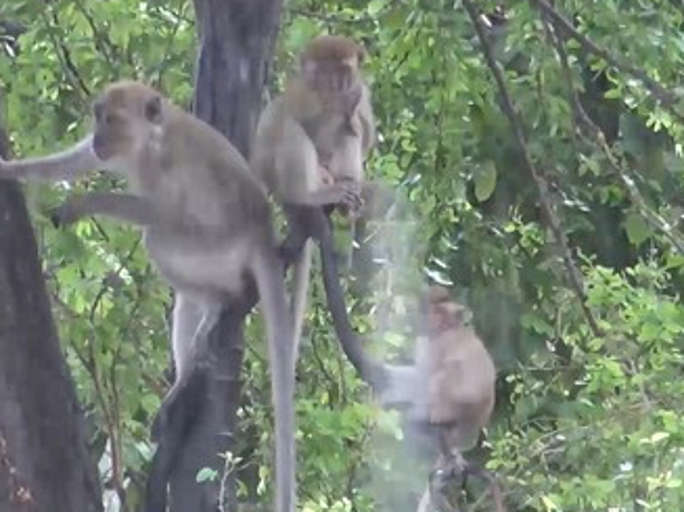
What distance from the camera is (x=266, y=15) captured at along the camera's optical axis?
8089 millimetres

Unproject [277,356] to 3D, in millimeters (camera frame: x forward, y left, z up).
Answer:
(9010, 143, -222)

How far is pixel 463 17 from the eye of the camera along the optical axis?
1036cm

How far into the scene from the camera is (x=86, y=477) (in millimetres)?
7140

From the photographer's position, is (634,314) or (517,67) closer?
(634,314)

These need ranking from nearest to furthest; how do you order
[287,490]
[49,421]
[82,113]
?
[49,421]
[287,490]
[82,113]

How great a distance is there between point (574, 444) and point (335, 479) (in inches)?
34.2

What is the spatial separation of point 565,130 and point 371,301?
102cm

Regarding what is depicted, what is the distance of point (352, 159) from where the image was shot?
10248mm

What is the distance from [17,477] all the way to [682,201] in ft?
18.2

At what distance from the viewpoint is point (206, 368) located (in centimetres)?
878

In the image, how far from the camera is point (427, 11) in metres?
10.4

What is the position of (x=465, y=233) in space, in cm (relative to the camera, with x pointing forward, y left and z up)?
(1089, -33, 6)

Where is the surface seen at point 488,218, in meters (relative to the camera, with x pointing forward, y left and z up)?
(11.54, -0.41, 0.11)

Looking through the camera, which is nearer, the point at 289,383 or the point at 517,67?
the point at 289,383

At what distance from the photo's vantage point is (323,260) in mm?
8243

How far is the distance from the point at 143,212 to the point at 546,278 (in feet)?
6.41

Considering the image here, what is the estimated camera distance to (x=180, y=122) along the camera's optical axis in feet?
31.1

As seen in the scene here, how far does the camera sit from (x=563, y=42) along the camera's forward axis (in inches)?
393

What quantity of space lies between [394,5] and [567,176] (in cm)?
76

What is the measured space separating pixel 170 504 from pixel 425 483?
861mm

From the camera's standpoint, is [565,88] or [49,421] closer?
[49,421]

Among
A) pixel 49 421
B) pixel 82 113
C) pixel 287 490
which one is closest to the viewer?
pixel 49 421
